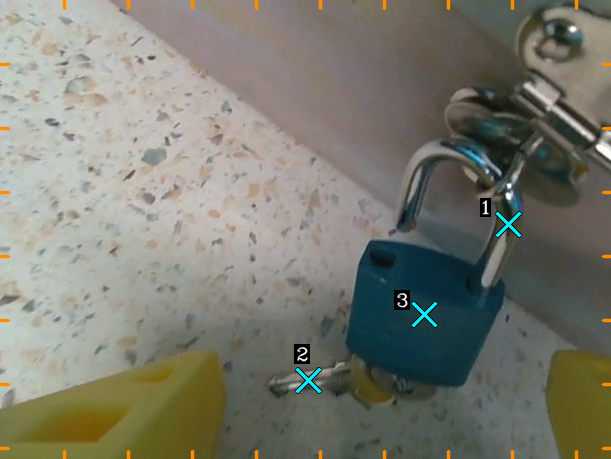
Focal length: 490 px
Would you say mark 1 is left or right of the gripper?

right

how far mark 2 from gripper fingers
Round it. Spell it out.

two centimetres

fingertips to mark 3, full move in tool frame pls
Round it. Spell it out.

right by one centimetre, up by two centimetres, back by zero centimetres

